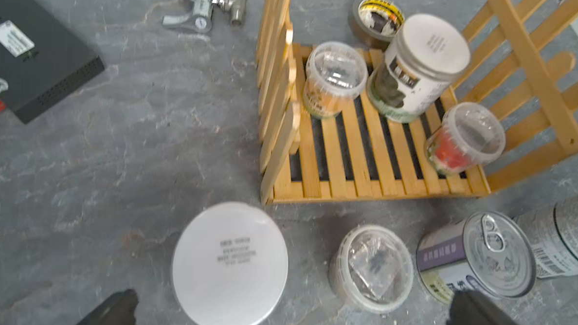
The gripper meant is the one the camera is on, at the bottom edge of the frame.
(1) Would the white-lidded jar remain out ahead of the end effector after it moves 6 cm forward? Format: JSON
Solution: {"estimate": true}
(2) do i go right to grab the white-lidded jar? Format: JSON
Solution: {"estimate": false}
